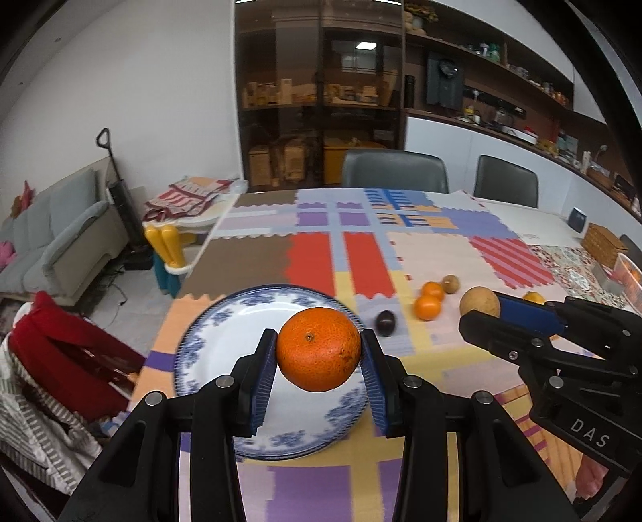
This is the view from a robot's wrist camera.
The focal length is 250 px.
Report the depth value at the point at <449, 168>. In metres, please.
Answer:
Maybe 1.116 m.
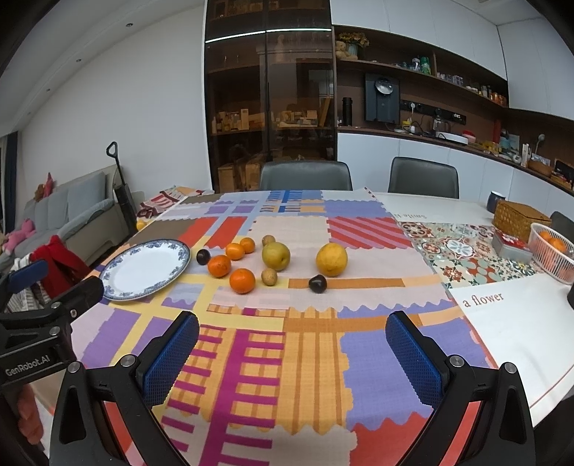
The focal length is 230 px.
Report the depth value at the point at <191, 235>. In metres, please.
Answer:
Maybe 0.546 m.
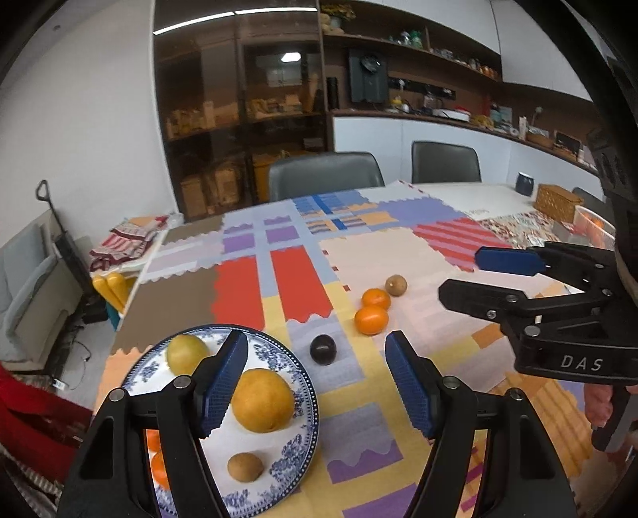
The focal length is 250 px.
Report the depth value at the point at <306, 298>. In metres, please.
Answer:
Maybe 0.326 m.
